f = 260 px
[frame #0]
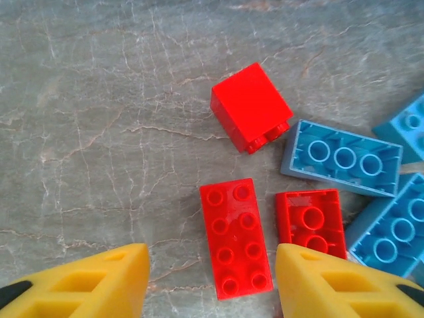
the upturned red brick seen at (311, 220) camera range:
15 cm
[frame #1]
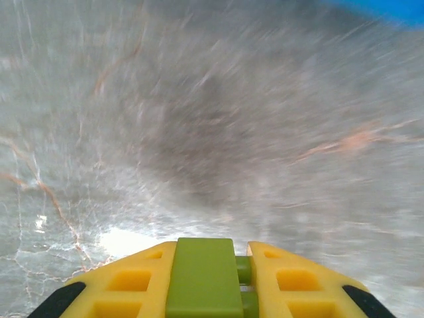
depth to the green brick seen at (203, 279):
7 cm
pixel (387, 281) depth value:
15 cm
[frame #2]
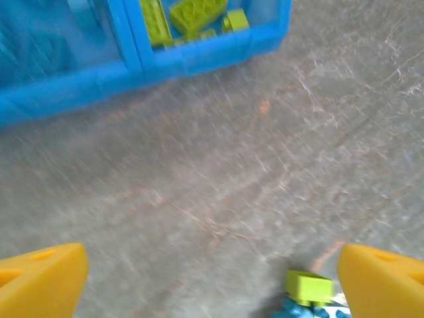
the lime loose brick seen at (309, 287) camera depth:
23 cm
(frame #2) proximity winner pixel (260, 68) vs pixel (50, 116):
pixel (50, 116)
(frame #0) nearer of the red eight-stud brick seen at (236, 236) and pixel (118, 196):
the red eight-stud brick seen at (236, 236)
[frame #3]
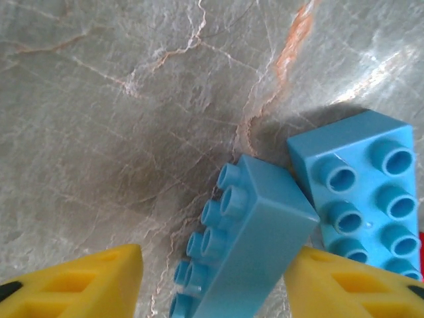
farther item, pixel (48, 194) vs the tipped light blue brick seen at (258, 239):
pixel (48, 194)
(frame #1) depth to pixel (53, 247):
13 cm
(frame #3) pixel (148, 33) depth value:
8 cm
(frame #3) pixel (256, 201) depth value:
7 cm
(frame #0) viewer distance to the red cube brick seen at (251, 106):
15 cm
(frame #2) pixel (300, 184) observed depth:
28 cm
